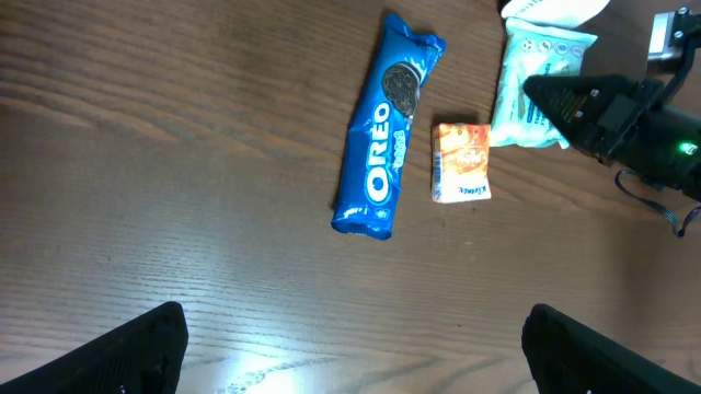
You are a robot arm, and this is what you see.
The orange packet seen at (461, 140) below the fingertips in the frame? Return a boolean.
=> False.
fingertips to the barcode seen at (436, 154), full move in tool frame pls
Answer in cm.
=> 7.9 centimetres right; 4.0 centimetres down; 25.1 centimetres forward.
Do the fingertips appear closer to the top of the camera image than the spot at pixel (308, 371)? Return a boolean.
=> True.
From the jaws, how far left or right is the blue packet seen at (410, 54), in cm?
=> 4.9 centimetres right.
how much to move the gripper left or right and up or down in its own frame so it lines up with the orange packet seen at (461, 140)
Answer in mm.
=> 101 millimetres right; 25 millimetres down.
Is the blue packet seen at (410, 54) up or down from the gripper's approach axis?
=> Up.
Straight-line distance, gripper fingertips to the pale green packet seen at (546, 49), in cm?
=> 37.2 centimetres.
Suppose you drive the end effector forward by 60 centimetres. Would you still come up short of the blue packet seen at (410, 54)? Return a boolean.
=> False
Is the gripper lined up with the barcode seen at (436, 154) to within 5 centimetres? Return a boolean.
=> False
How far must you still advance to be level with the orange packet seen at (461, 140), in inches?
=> 9.9 inches.
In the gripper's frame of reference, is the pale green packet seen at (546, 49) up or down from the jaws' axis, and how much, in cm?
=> 5.0 centimetres up.
